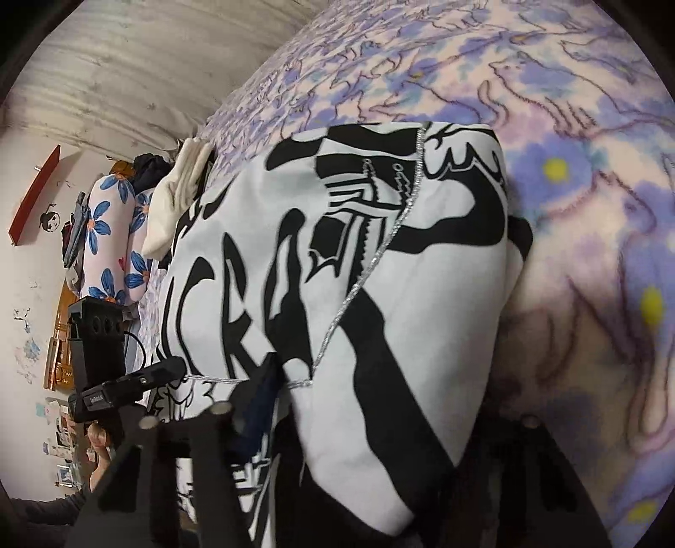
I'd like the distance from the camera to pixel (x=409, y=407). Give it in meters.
about 0.055 m
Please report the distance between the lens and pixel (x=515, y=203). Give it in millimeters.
about 83 mm
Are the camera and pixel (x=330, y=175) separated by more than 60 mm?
yes
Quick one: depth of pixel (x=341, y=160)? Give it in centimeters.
about 10.3 cm
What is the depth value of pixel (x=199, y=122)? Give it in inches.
about 44.6 in
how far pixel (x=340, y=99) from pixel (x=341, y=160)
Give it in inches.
about 7.3 in
